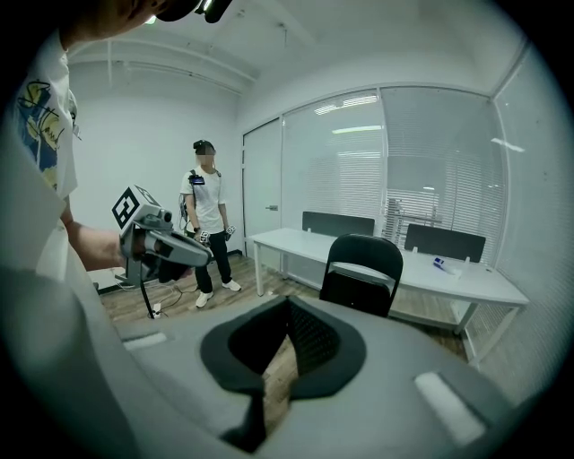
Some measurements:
depth reading for the spot at 256,142:
2.0 meters
nearer item, the spot at 300,147 vs the spot at 371,132:
the spot at 371,132
point-to-point distance the spot at 300,147–the spot at 245,110:
1.6 meters
d(the spot at 371,132, the spot at 190,290):
2.8 meters
the spot at 397,291 observed depth:
1.1 meters
camera-to-spot at 245,110 distance:
2.0 meters
the spot at 392,154 vs the spot at 190,290 nearer:
the spot at 392,154
